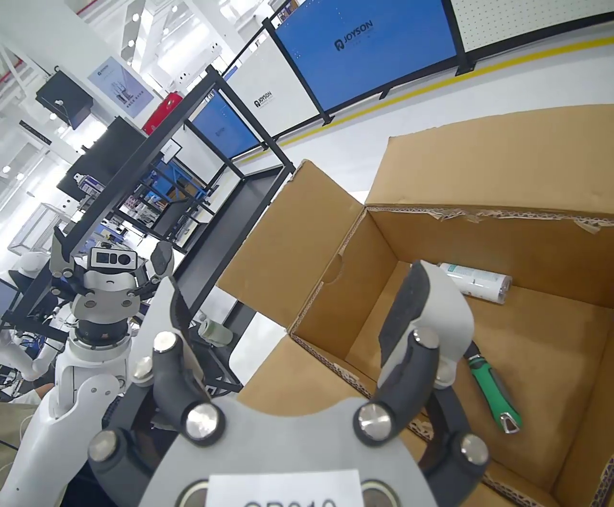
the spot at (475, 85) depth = 155 centimeters
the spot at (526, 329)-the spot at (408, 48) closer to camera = the spot at (526, 329)
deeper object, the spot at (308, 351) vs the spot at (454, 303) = the spot at (308, 351)
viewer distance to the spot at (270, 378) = 28 centimeters
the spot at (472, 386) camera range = 28 centimeters
